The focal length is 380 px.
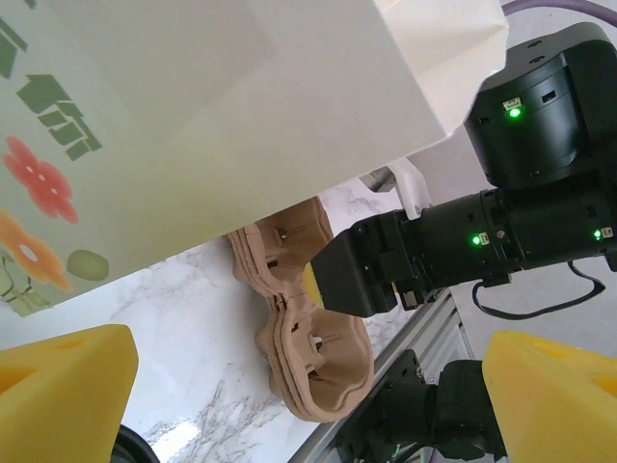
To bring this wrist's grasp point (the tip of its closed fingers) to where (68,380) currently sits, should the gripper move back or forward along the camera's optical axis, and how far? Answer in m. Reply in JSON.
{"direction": "back", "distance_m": 0.025}

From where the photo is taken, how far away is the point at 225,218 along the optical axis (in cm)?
8.5

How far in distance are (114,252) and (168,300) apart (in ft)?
0.616

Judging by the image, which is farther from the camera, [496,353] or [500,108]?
[500,108]

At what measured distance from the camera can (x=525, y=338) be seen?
8.5cm

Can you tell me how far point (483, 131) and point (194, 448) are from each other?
0.288 metres

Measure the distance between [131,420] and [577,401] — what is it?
26.9cm

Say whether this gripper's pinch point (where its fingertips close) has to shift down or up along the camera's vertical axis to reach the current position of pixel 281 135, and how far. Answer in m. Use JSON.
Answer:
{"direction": "up", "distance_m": 0.046}

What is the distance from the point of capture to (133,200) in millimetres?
96

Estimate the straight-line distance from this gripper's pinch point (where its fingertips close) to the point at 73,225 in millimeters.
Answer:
85

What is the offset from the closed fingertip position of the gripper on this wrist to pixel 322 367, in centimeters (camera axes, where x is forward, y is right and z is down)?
(25.7, 1.3, 9.8)

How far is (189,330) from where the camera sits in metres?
0.300

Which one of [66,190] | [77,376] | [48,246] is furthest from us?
[48,246]

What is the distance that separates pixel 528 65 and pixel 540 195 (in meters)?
0.072

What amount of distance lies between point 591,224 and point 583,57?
85 millimetres

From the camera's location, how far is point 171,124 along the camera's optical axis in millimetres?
74

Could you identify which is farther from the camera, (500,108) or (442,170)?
(442,170)

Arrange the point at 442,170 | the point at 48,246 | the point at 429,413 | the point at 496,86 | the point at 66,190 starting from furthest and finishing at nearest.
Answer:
the point at 442,170, the point at 429,413, the point at 496,86, the point at 48,246, the point at 66,190

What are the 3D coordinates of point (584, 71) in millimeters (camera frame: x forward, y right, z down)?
(168, 125, -71)

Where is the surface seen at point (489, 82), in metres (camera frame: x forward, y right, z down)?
(0.183, 0.089, -0.072)

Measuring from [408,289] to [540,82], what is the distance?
0.432 ft

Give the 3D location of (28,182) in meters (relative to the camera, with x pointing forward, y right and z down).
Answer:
(0.116, -0.087, -0.015)

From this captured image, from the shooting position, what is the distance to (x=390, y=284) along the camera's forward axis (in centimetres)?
25.2

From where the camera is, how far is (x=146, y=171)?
87mm

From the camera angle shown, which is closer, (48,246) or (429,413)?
(48,246)

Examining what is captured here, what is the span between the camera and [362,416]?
41.3 centimetres

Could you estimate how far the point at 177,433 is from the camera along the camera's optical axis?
0.893ft
